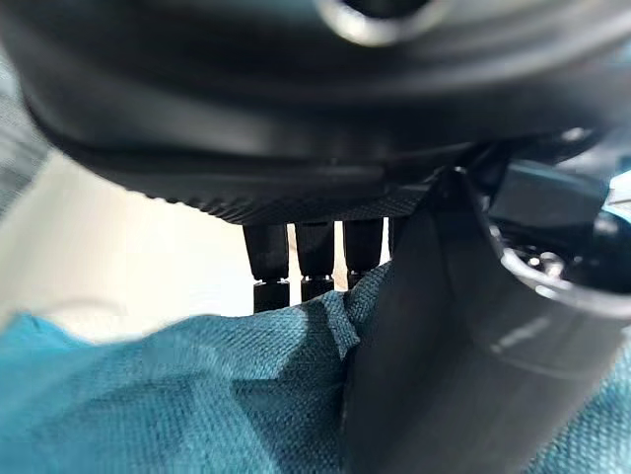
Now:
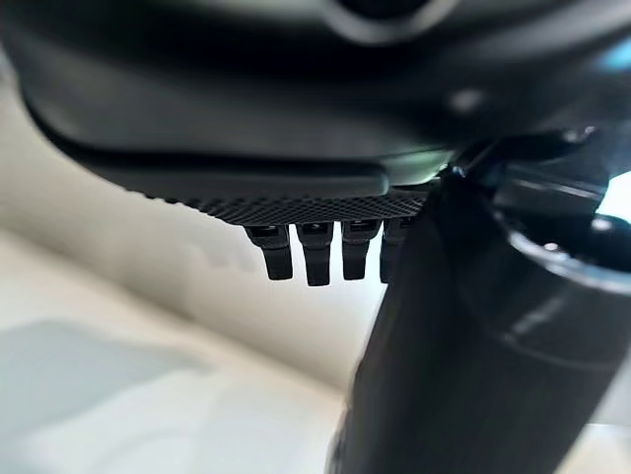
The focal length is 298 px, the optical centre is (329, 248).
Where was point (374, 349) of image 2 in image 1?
on the gripper
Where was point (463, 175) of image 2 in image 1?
on the gripper
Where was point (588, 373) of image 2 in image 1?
on the gripper
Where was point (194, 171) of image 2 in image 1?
on the gripper
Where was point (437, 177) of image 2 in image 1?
on the gripper
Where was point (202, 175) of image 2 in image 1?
on the gripper
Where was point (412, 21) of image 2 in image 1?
on the gripper
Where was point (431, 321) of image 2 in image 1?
on the gripper
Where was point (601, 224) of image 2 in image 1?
on the gripper
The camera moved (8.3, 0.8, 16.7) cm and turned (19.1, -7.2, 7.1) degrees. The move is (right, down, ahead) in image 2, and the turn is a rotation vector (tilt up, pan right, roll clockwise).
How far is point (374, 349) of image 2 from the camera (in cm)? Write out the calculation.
Match in image 1: it moves with the camera, so can't triangulate
Depth by eye ≈ 7.4 cm
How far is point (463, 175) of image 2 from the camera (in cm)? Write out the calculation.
Match in image 1: it moves with the camera, so can't triangulate
Depth by eye ≈ 5.6 cm
